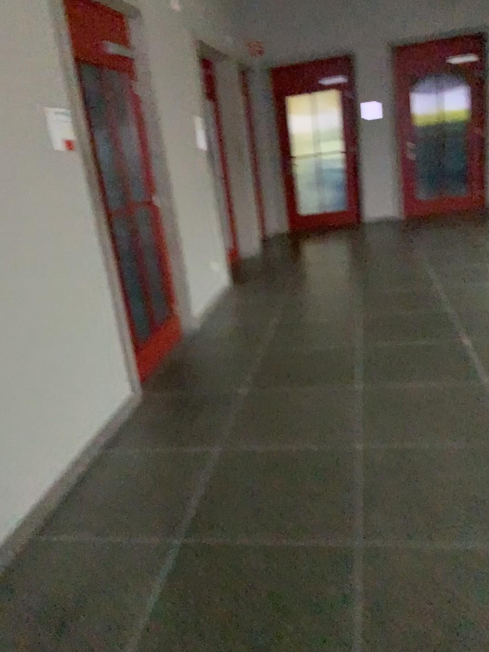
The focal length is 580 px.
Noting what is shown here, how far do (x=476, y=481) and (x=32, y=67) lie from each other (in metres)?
2.67

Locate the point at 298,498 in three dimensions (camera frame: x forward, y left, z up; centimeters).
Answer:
(240, -22, -71)

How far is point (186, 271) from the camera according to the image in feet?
15.6

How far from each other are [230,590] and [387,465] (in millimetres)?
937

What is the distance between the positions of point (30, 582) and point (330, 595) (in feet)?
3.56

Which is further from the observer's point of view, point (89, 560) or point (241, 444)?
point (241, 444)

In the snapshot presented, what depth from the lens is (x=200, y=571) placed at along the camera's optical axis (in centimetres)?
206

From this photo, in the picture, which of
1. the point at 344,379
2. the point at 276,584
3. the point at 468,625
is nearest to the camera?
the point at 468,625

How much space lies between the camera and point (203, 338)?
4.55 m

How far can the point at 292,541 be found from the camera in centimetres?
214

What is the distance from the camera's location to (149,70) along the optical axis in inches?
167

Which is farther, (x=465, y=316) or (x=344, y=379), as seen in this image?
(x=465, y=316)

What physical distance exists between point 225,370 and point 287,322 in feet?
3.32

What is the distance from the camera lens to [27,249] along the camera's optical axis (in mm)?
2528

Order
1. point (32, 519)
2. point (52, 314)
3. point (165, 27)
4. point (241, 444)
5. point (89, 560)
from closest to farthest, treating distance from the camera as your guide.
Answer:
point (89, 560)
point (32, 519)
point (52, 314)
point (241, 444)
point (165, 27)

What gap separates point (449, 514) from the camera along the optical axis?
2174 millimetres

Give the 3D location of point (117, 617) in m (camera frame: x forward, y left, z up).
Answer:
(1.90, 0.42, -0.96)

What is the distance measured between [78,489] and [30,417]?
0.43 metres

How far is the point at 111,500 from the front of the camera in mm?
2539

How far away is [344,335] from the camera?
4.21 metres

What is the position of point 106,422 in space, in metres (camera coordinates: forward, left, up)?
(3.14, 0.75, -0.53)

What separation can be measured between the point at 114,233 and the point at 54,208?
818mm

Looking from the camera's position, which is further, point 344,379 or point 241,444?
point 344,379
